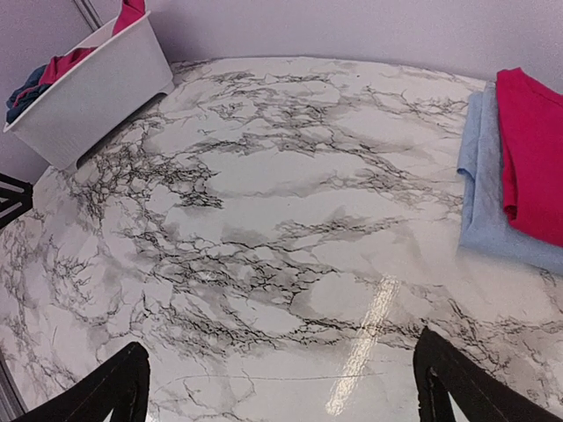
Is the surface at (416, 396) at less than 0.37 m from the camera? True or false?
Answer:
true
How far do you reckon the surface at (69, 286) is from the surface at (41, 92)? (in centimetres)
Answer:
About 32.4 cm, straight-line.
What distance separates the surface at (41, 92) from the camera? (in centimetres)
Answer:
The surface at (41, 92) sits about 38.2 cm away.
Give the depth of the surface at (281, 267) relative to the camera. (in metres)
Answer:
The surface at (281, 267) sits about 0.282 m away.
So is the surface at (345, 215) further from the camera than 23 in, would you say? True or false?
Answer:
false
